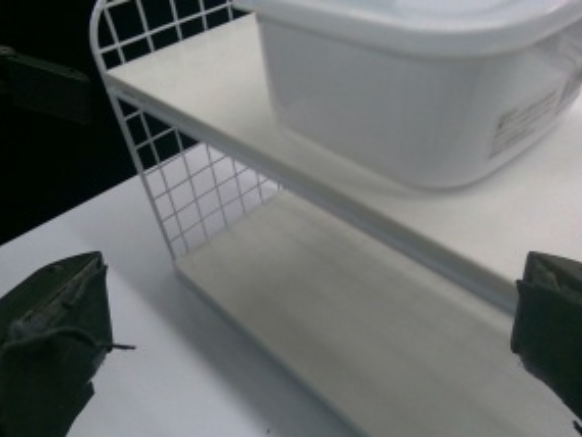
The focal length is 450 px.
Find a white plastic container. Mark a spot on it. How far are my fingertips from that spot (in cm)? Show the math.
Where the fingertips would meet: at (307, 270), depth ≈ 11.2 cm
White plastic container: at (425, 86), depth ≈ 13.8 cm
Forward = object depth - fingertip depth = 13.8 - 11.2 = 2.6 cm
Right of the fingertips ≈ 3.9 cm
Down from the fingertips ≈ -5.6 cm
Straight-line distance = √(forward² + right² + down²) = √(2.6² + 3.9² + (-5.6)²) = 7.3 cm
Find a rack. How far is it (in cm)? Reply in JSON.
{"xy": [362, 270], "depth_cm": 39.5}
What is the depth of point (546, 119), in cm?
17.3
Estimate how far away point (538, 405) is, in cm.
29.0
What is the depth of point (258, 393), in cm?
33.9
